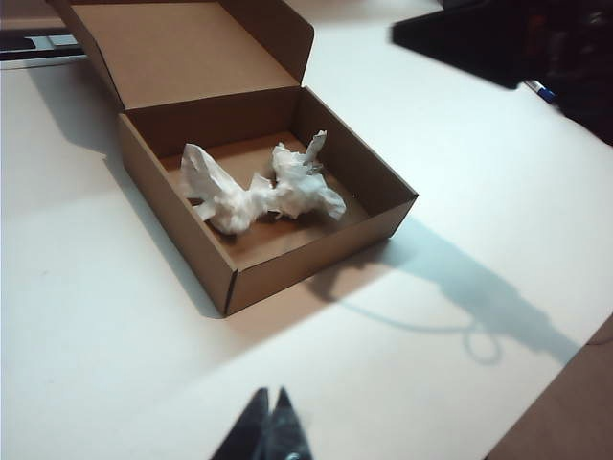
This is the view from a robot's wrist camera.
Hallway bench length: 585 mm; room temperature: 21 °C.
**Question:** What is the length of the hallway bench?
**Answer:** 585 mm

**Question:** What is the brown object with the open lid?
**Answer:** A cardboard box

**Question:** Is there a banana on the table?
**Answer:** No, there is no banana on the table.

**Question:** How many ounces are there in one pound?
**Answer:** There are 16 ounces in one pound.

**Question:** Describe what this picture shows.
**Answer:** An open brown container holding crumpled white paper sits on a white tabletop, with blurry dark objects near the edges of the view.

